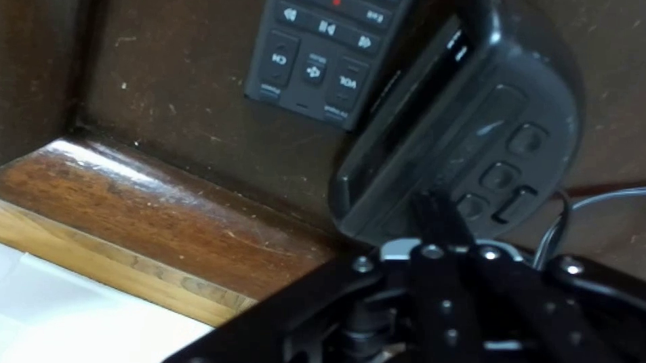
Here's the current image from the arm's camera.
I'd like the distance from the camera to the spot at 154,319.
141 cm

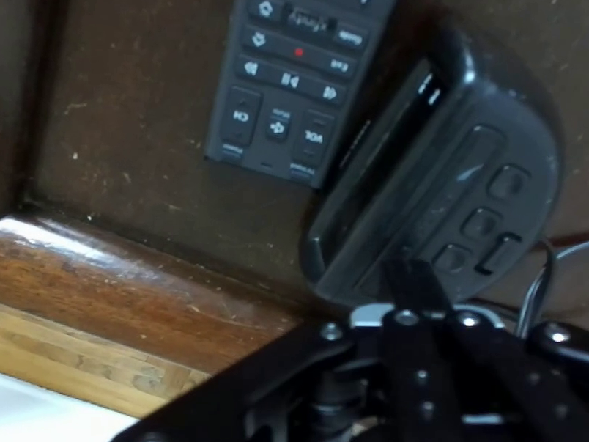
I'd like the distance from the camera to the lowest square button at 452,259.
17 cm

